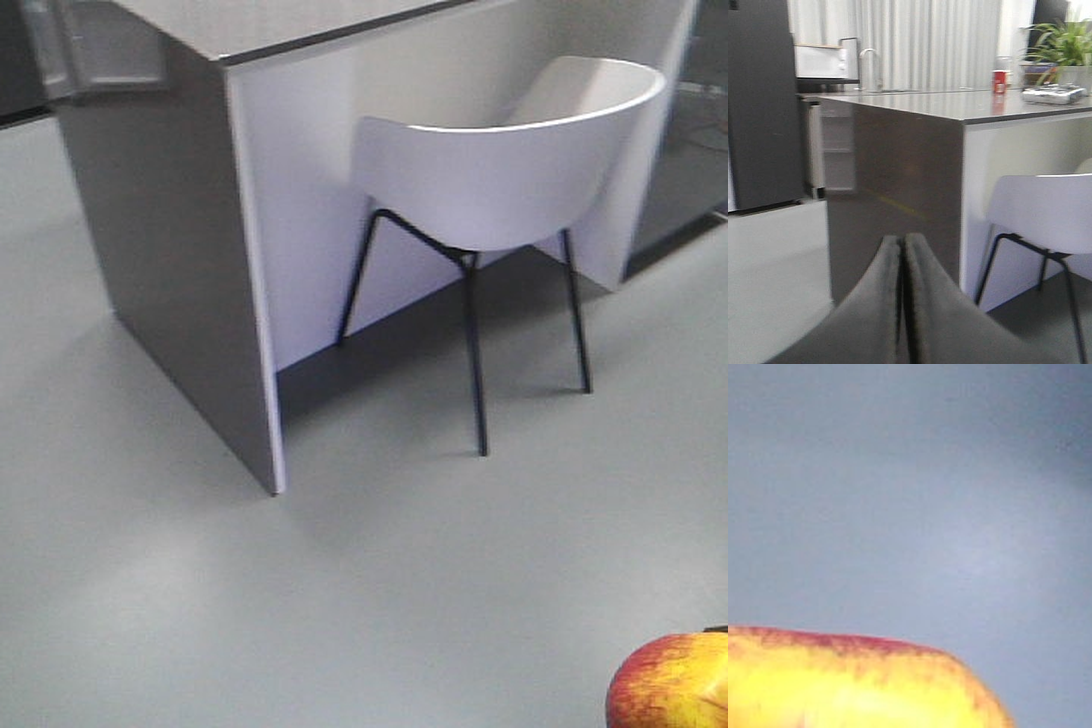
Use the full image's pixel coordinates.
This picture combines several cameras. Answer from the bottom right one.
Between the point at x=753, y=460 and the point at x=739, y=699, the one more in the foreground is the point at x=739, y=699.
Measured in 3D, the distance from the point at x=1064, y=671 to the point at x=739, y=699 is one hundred twenty-four centimetres.
In camera coordinates, the point at x=748, y=720 has a depth of nine centimetres.
The Euclidean distance from the point at x=1091, y=652 to the point at x=1023, y=558 measures nineteen centimetres.
Going straight from the point at x=1040, y=634 to the point at x=753, y=460 covers fifty-eight centimetres.
